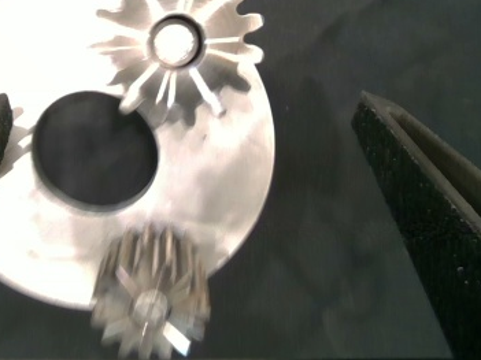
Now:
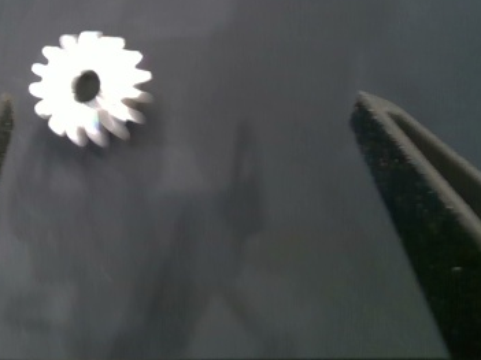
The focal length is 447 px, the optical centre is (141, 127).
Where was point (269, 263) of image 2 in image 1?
out of view
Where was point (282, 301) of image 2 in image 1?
out of view
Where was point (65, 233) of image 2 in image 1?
out of view
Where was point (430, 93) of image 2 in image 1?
out of view
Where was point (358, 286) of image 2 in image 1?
out of view
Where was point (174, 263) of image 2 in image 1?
out of view
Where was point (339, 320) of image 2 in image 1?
out of view
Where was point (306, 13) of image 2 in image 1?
out of view
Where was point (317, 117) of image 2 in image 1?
out of view
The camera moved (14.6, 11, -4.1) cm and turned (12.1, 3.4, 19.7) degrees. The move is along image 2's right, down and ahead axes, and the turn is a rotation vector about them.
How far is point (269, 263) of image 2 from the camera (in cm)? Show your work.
In image 1: out of view, so can't triangulate
Depth by eye ≈ 23.0 cm
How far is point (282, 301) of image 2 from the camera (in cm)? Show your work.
In image 1: out of view, so can't triangulate
Depth by eye ≈ 23.2 cm
